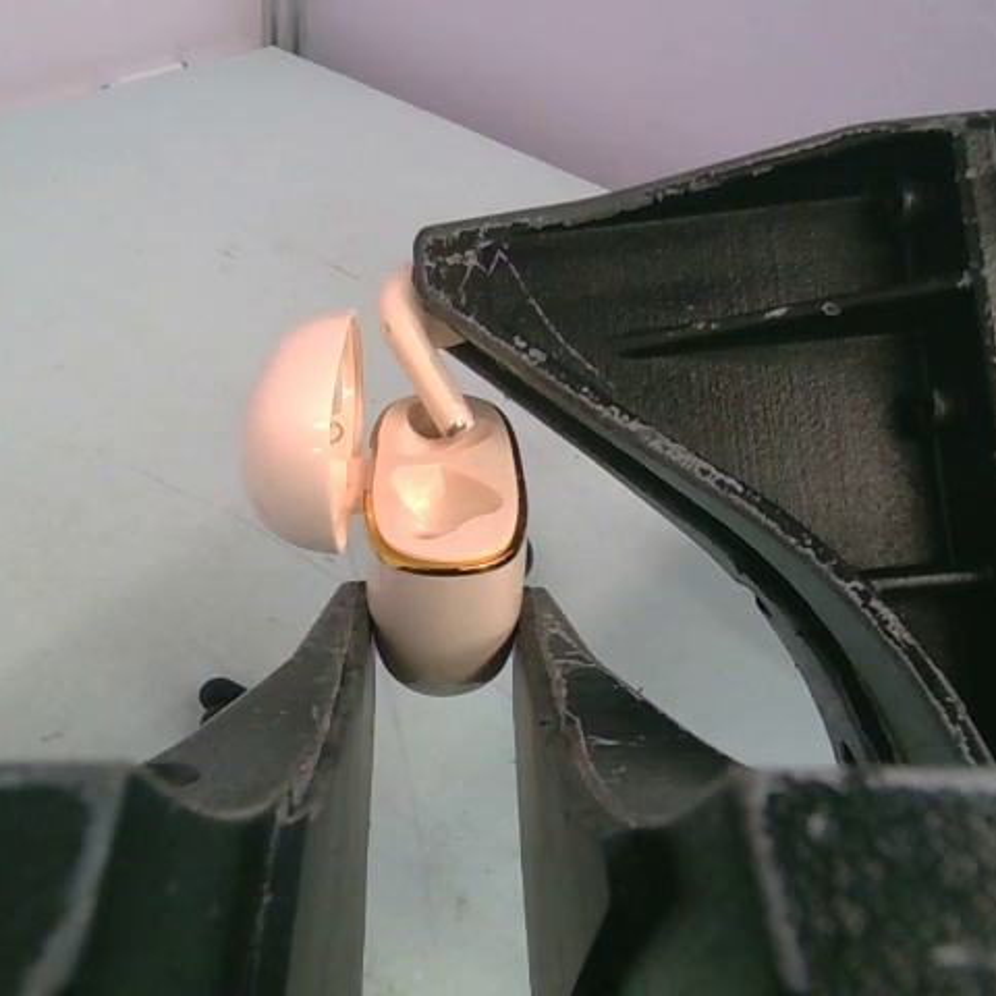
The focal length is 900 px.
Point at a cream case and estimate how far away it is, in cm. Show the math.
Position in the image: (428, 478)
Endpoints: (297, 329), (503, 665)
Size in the image = sqrt((503 - 297)**2 + (665 - 329)**2) = 394 px
Physical size ~ 5.7 cm
Depth = focal length * physical size / size in the image = 900 * 5.7 / 394 = 13.0 cm
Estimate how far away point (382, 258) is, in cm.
57.1
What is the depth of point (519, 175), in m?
0.69
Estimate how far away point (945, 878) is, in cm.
3.2
